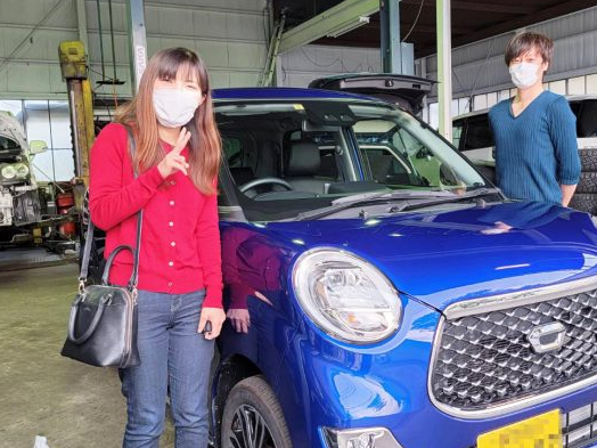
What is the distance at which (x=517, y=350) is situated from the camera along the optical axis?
152 centimetres

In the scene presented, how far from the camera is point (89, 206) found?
5.78 ft

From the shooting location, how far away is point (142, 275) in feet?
5.71

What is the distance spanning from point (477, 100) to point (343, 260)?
1644 cm

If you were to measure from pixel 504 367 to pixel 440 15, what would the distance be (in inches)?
283

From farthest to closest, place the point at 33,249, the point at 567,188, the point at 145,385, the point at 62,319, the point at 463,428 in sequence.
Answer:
the point at 33,249 → the point at 62,319 → the point at 567,188 → the point at 145,385 → the point at 463,428

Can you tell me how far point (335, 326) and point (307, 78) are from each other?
53.4 feet

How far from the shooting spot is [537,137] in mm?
2645

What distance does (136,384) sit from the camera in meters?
1.78

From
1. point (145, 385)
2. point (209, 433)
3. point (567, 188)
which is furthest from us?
point (567, 188)

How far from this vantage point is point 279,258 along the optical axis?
5.39 ft

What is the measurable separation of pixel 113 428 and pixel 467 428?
6.74 feet

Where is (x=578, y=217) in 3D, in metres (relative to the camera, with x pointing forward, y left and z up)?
(1.98, -0.98, 0.02)

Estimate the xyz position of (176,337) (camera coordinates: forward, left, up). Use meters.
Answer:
(1.81, 0.36, -0.34)

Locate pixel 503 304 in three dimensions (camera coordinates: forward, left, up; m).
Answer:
(1.49, -0.53, -0.21)

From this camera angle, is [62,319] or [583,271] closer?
[583,271]

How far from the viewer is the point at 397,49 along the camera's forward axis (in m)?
7.32

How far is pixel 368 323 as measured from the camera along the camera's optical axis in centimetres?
147

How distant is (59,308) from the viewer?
5.57m

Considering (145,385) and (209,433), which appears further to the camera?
(209,433)

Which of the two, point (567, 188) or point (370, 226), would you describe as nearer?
point (370, 226)

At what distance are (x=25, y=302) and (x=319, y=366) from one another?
17.1 feet

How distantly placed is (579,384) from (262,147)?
1.67 metres
